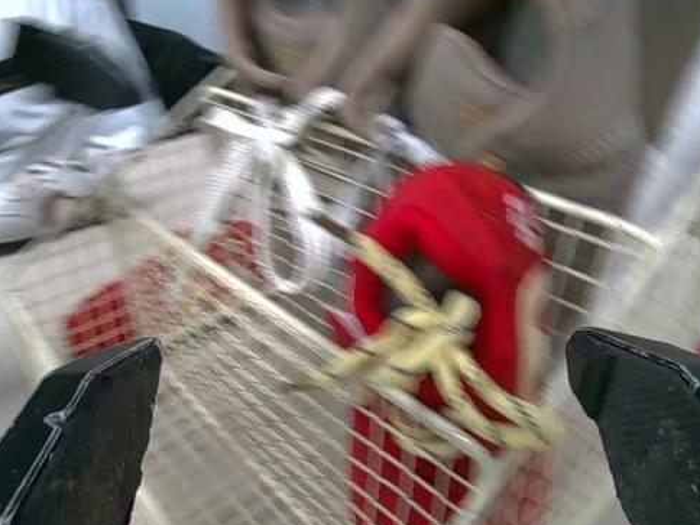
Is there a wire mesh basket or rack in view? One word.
Yes
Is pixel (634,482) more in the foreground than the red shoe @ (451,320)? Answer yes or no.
yes
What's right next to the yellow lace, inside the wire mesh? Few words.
a red shoe
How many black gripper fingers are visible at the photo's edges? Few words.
two fingers
